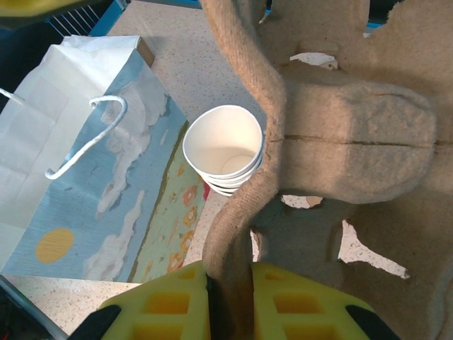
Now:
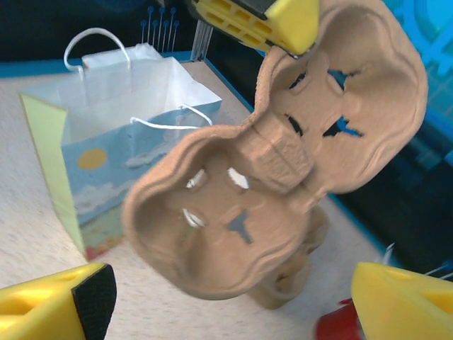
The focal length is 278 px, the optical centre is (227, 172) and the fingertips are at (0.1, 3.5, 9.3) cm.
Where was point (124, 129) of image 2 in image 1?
[55, 190]
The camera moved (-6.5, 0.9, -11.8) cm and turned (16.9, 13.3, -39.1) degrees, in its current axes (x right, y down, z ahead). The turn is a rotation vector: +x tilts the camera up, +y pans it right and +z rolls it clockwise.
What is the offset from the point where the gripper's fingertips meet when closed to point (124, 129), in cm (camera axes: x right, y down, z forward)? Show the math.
In image 1: (55, 190)
Lens distortion: small
With the camera's turn undone = (55, 190) rotated by (-16.9, -13.3, 39.1) degrees = (-40, 118)
Shift in x = -40 − 124 = -164 px
Pixels from centre = -40 − 227 = -267 px
Depth = (focal length × move right − pixels from centre × move ahead) ÷ shift = (278 × (-6.5) − (-267) × (-11.8)) ÷ (-164) = (-1807 − 3150.6) ÷ (-164) = -4957.6 ÷ (-164) = 30.2 cm
Right of the camera = (x − centre x) × depth ÷ focal length = (124 − 227) × 30.2 ÷ 278 = -11.2 cm
Down from the camera = (y − centre y) × depth ÷ focal length = (129 − 172) × 30.2 ÷ 278 = -4.7 cm
From the fingertips = (right, down, depth) − fingertips = (-11.2, -4.7, 30.2) − (0.1, 3.5, 9.3) = (-11.3, -8.2, 20.9) cm
Would the fingertips close on that exact spot? no
